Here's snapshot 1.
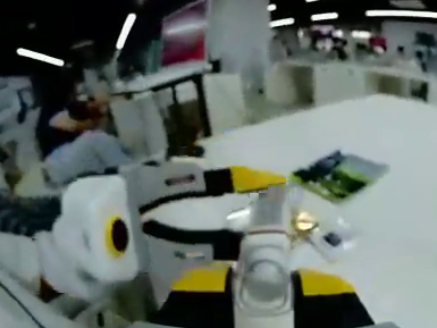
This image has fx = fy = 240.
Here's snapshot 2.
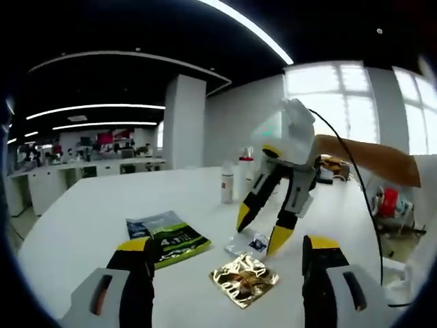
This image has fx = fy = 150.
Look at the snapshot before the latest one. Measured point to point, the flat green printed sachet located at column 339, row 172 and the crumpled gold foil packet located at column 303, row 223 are 15 centimetres apart.
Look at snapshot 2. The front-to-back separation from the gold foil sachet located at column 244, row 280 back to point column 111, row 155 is 281 centimetres.
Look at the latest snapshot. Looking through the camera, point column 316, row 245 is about 8 centimetres away.
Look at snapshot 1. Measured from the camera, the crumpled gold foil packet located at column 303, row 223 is 29 centimetres away.
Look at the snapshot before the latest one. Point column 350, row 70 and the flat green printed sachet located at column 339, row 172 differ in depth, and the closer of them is the flat green printed sachet located at column 339, row 172.
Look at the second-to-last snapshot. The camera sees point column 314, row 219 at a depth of 30 centimetres.
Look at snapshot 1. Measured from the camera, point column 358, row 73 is 225 centimetres away.
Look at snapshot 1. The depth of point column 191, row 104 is 196 centimetres.
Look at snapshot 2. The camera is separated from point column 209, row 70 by 242 centimetres.
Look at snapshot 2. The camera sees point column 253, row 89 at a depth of 266 centimetres.
